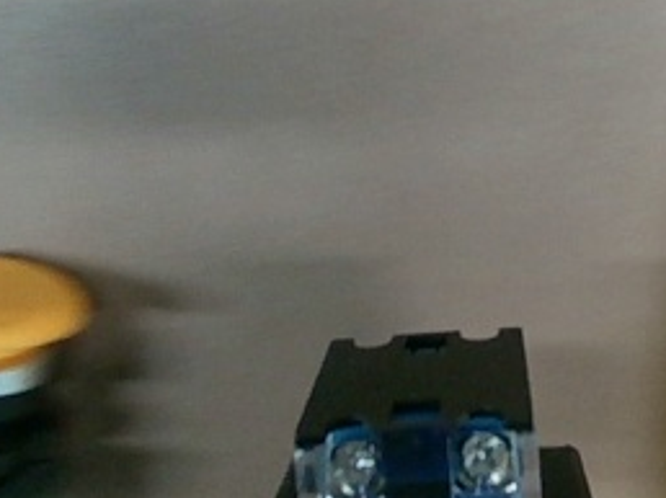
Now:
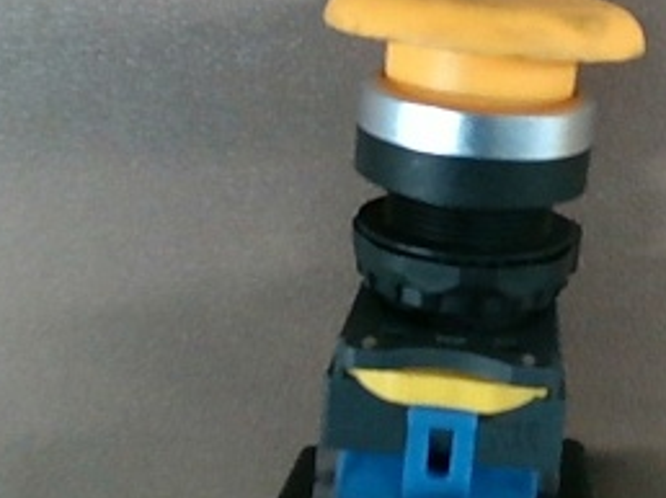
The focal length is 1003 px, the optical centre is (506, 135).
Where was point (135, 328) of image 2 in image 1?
out of view
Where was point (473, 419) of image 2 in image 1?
out of view
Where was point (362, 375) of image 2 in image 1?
out of view
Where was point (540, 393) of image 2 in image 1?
out of view
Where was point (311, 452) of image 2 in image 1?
on the gripper
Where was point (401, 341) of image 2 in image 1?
out of view
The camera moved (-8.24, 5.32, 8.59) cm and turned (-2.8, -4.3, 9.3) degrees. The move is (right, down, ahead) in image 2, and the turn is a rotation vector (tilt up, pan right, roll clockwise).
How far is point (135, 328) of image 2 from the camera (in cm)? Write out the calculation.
In image 1: out of view, so can't triangulate
Depth ≈ 16.0 cm
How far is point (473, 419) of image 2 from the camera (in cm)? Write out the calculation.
In image 1: out of view, so can't triangulate
Depth ≈ 11.6 cm
